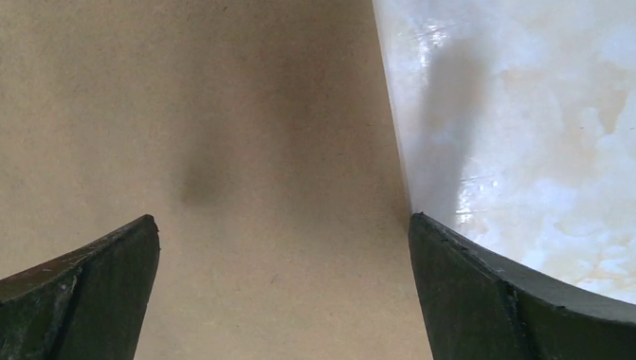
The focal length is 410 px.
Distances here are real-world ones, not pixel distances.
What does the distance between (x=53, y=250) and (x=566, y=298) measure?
0.190 meters

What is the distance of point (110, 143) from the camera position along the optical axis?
5.97 inches

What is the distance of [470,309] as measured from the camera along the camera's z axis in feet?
0.332

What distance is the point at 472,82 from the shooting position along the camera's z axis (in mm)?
132

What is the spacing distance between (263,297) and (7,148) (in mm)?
121

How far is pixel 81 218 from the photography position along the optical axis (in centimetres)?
16.7

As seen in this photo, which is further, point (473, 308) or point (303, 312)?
point (303, 312)

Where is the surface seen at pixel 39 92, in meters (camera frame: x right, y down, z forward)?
(-0.105, -0.033, 0.146)

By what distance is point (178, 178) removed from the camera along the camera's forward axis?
0.155 meters

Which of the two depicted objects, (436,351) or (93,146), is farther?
(93,146)

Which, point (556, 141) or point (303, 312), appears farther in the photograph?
point (303, 312)

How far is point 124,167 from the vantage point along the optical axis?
0.510ft

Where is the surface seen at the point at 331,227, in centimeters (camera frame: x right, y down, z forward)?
(0.5, 1.8, 15.8)

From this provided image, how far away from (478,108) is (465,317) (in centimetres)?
6.7

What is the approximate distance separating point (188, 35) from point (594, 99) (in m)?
0.132

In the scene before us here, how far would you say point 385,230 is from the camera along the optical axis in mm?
156

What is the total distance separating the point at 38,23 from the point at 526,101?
16.8 centimetres

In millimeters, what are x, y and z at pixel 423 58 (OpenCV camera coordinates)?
(33, -39, 131)

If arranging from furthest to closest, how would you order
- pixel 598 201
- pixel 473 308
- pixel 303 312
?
pixel 303 312
pixel 598 201
pixel 473 308

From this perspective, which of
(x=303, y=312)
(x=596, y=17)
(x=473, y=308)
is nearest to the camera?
(x=473, y=308)

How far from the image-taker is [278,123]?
14.3 cm

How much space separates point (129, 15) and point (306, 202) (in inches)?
3.54

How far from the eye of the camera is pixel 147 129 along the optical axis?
0.486 ft
